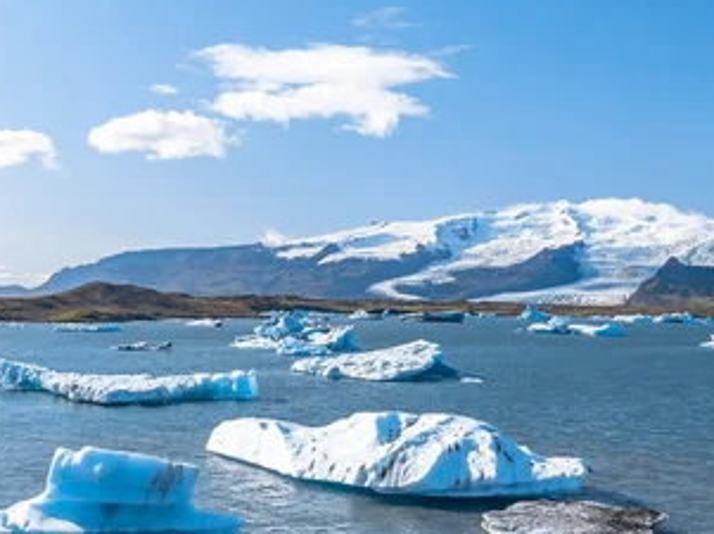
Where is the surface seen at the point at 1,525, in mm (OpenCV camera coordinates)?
(-6631, 4812, 19085)

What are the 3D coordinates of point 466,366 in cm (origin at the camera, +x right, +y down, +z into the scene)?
(669, 620, 6542)

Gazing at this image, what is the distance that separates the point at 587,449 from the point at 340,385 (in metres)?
22.4

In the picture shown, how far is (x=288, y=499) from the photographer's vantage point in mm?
23460

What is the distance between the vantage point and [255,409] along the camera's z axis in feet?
133

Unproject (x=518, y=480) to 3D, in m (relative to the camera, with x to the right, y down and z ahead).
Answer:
(3.54, 4.70, 23.15)

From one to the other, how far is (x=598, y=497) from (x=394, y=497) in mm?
4517

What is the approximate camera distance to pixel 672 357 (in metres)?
78.8

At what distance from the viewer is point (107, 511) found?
19236 millimetres

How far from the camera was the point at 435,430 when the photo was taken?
78.0 ft

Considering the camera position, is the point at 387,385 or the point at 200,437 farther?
the point at 387,385

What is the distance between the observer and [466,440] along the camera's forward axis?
76.5ft

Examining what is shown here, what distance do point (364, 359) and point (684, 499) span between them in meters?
32.3

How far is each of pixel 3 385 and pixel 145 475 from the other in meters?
33.5

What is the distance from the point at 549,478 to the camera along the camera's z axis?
76.2 ft

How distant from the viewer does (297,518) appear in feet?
70.4

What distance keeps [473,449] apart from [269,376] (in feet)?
112

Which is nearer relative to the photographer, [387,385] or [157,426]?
[157,426]

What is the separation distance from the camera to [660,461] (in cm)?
2924

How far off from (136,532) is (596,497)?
33.9 feet
